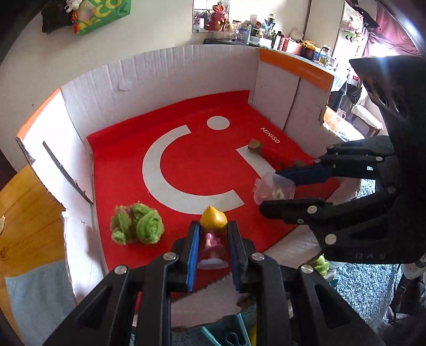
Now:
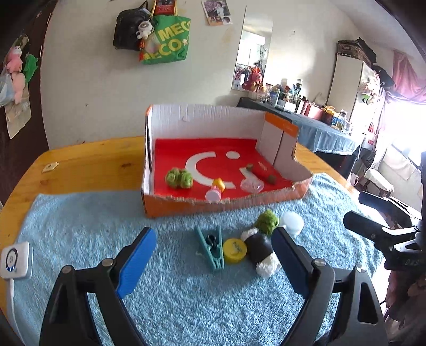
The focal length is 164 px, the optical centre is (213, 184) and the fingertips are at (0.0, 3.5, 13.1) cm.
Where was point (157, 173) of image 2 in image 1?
[100, 204]
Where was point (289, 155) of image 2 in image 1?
[315, 118]
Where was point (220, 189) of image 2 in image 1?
[220, 230]
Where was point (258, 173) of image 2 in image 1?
[270, 154]
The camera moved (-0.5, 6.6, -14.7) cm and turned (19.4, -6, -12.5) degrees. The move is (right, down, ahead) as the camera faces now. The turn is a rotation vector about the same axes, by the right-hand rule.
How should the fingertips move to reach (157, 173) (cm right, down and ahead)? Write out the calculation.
Same point in image 1: (100, 204)
Lens distortion: large, but it has little effect on this depth
Without the rotation = (100, 204) rotated by (-19.4, 6, 12.5) degrees = (109, 237)
Disparity in y = 237 - 173 = 64 px
Pixels from centre = 237 - 184 = 53 px
Depth = (focal length · move down - pixels from centre · move ahead) / disparity = (164 · 6.6 - 53 · (-14.7)) / 64 = (1082.4 - (-779.1)) / 64 = 1861.5 / 64 = 29.1 cm
Right of the camera ≈ -10.5 cm
Down from the camera ≈ -2.2 cm
Offset = (right, down, depth) - fingertips = (-10.5, -2.2, 29.1) - (0.0, 3.5, 13.1) = (-10.5, -5.7, 16.0) cm
Between the fingers? no
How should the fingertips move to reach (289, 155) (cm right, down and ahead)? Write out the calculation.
Same point in image 1: (315, 118)
Lens distortion: too large to triangulate
Depth by eye ≈ 31.1 cm
Right of the camera ≈ 15.9 cm
Down from the camera ≈ -6.1 cm
Offset = (right, down, depth) - fingertips = (15.9, -6.1, 31.1) - (0.0, 3.5, 13.1) = (15.9, -9.6, 18.0) cm
Between the fingers? no
